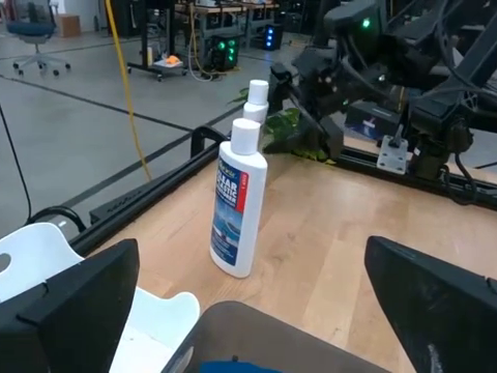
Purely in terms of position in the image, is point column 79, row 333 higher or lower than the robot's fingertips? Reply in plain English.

Point column 79, row 333 is lower in the image.

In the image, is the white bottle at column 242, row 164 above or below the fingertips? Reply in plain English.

In the image, the white bottle at column 242, row 164 is above the fingertips.

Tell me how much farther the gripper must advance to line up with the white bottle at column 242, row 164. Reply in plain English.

Projected onto the approach axis, the distance from the fingertips to the white bottle at column 242, row 164 comes to 217 mm.

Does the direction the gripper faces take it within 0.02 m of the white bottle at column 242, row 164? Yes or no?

no

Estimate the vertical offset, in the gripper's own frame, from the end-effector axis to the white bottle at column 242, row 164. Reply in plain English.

For the arm to point straight at the white bottle at column 242, row 164, its up/down shift in the gripper's frame is 32 mm down.

